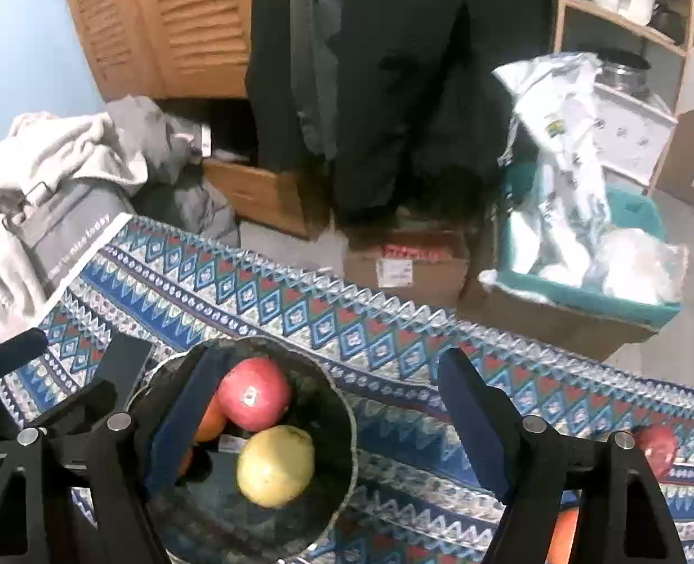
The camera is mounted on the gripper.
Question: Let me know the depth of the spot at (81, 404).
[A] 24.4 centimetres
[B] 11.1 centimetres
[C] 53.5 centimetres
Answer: B

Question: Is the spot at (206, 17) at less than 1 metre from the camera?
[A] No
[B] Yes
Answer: B

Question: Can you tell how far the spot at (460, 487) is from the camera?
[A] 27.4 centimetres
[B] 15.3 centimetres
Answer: A

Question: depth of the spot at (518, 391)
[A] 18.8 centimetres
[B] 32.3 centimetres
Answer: B

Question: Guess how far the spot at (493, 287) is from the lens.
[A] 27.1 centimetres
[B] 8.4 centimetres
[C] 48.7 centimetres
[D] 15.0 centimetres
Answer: C

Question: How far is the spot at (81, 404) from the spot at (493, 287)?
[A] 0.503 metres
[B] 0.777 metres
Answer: A

